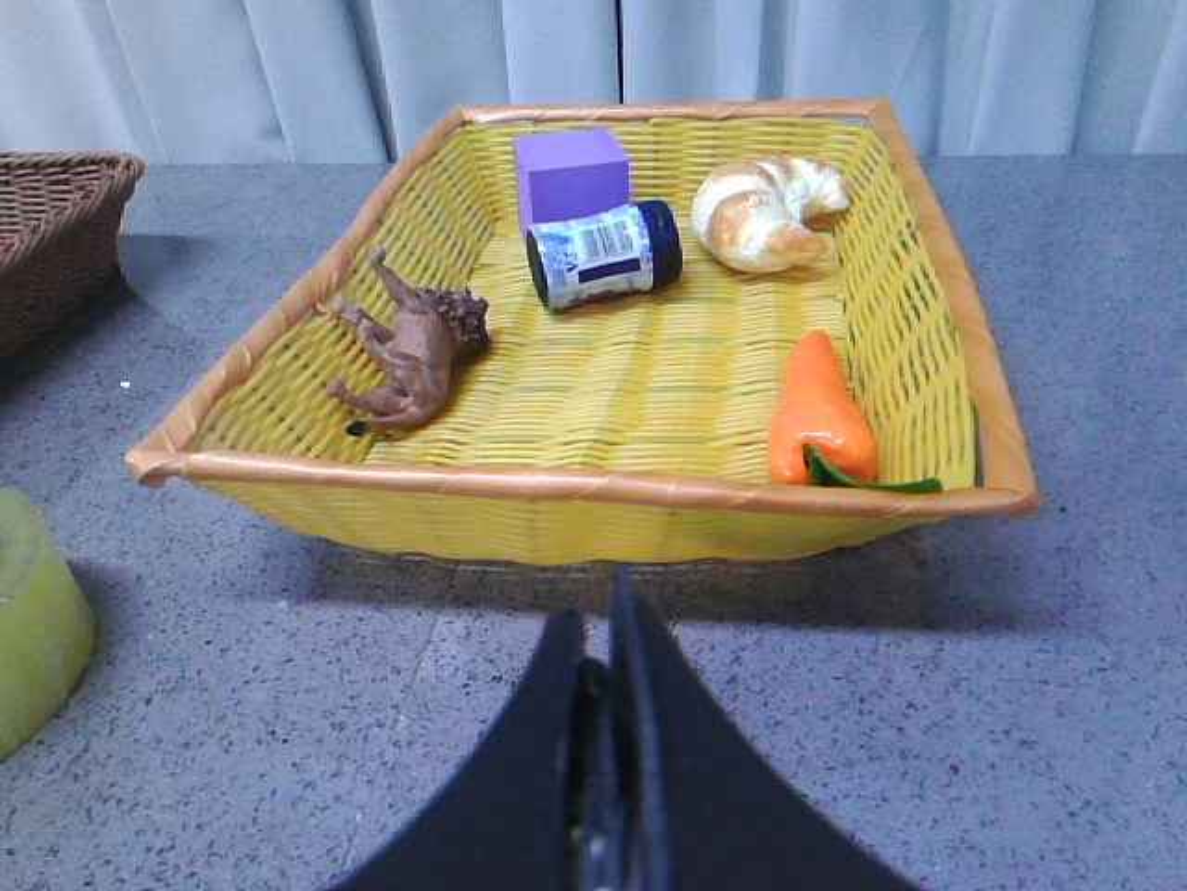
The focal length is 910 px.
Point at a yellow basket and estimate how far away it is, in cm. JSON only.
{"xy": [603, 437], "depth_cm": 40.5}
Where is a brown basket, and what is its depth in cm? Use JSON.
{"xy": [67, 231], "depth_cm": 51.4}
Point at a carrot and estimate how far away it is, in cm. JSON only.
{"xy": [818, 413], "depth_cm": 34.5}
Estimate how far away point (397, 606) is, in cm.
34.6
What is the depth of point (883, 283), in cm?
44.2
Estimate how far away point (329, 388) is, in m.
0.400
